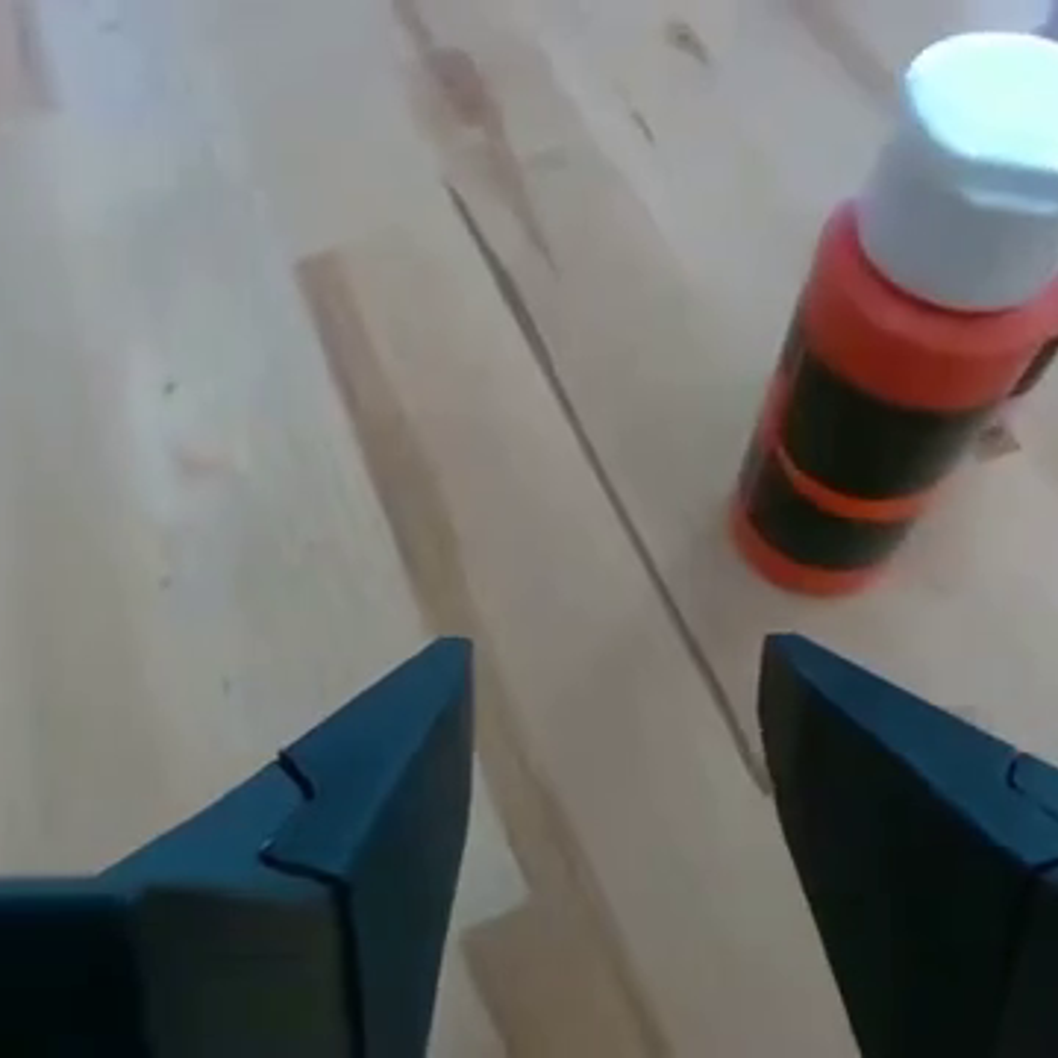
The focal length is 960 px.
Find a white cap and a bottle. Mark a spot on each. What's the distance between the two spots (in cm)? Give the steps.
White cap: pixel (1012, 145), depth: about 10.4 cm
Bottle: pixel (936, 298), depth: about 12.0 cm
Offset across the image: about 1.3 cm
Depth offset = 12.0 - 10.4 = 1.6 cm
Straight-line distance = sqrt(offset across the image^2 + depth offset^2) = sqrt(1.3^2 + 1.6^2) = 2.1 cm
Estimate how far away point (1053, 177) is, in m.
0.10
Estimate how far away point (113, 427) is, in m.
0.20
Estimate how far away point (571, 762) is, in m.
0.17
